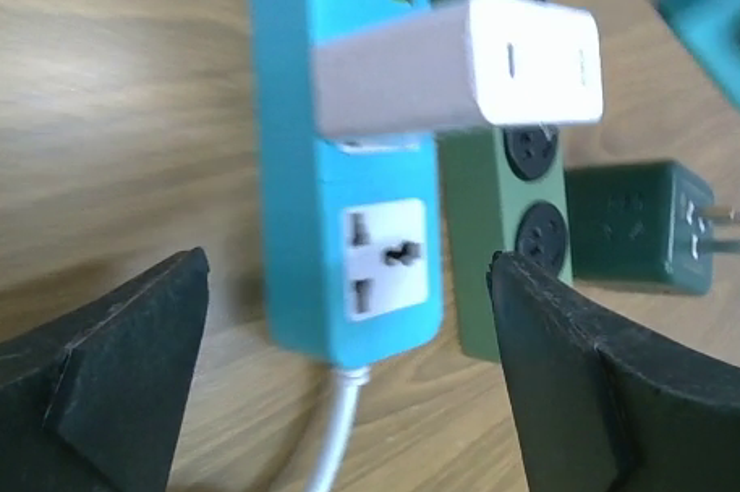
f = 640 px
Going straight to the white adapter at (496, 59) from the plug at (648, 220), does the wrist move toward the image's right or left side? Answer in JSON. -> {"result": "left"}
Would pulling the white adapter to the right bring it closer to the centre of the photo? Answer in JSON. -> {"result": "no"}
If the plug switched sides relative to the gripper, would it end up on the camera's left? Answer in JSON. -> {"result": "yes"}
